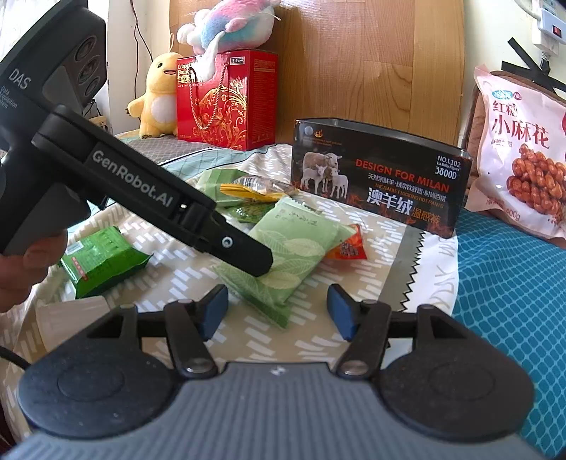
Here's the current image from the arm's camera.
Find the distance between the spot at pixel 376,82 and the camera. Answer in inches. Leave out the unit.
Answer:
15.3
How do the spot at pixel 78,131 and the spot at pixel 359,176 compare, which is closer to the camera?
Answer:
spot at pixel 78,131
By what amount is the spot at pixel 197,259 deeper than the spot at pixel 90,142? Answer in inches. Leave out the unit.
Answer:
4.6
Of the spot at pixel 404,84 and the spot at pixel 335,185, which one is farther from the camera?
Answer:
spot at pixel 404,84
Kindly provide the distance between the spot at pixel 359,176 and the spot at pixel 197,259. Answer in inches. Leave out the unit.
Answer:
7.2
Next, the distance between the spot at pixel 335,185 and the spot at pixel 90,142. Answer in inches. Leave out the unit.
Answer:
9.9
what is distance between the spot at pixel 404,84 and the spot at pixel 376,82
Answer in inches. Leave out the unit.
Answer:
2.0
